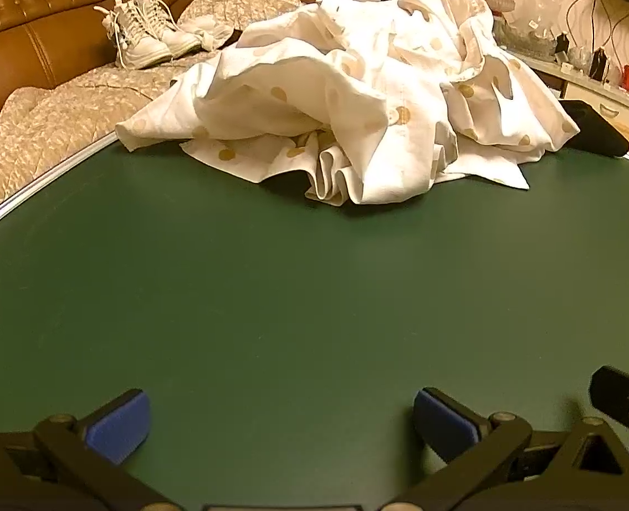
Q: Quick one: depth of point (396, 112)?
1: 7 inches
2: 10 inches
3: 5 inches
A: 2: 10 inches
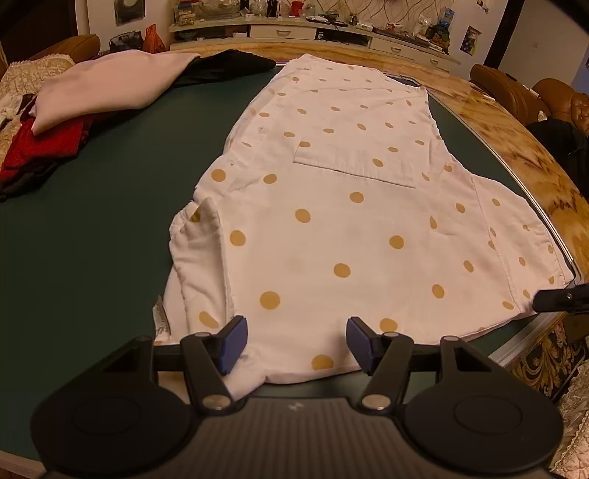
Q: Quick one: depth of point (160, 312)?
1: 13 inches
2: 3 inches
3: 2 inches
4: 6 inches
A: 4: 6 inches
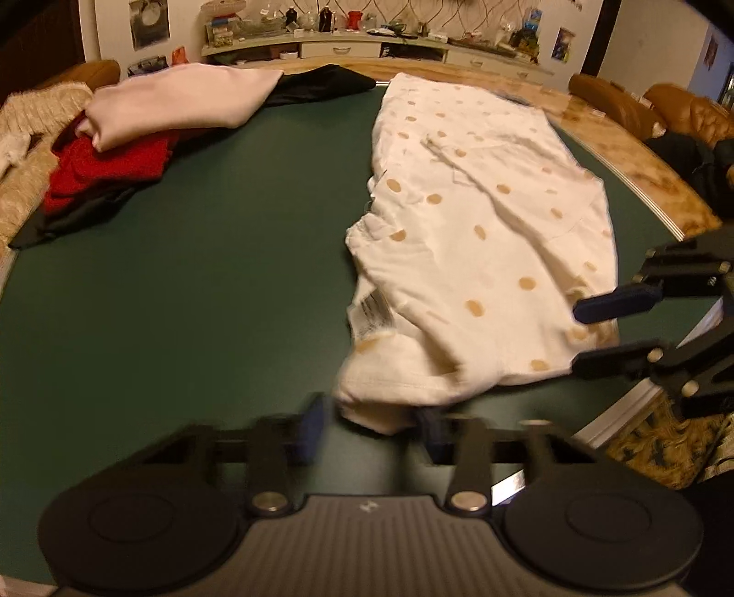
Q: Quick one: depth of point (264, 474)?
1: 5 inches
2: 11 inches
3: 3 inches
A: 3: 3 inches
